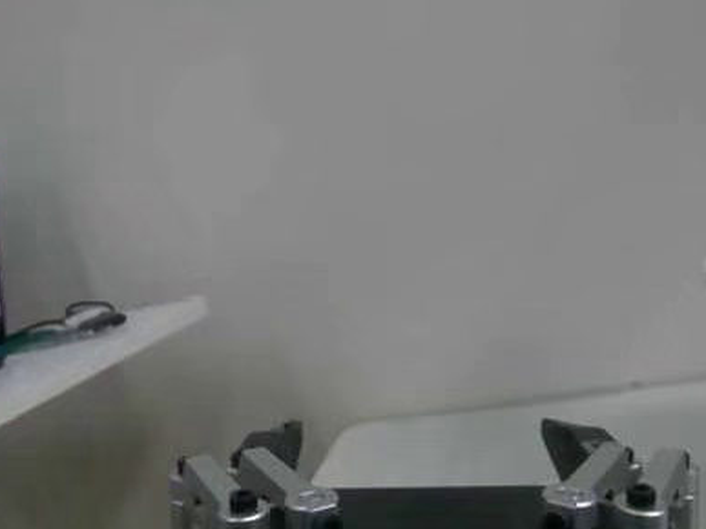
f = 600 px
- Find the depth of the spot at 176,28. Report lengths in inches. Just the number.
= 28.9
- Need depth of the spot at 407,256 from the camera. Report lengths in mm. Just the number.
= 698
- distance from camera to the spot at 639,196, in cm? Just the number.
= 61.1
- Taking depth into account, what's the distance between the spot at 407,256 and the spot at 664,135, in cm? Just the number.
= 30.0
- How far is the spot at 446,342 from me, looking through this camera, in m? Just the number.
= 0.702
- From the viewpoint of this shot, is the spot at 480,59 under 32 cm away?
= no
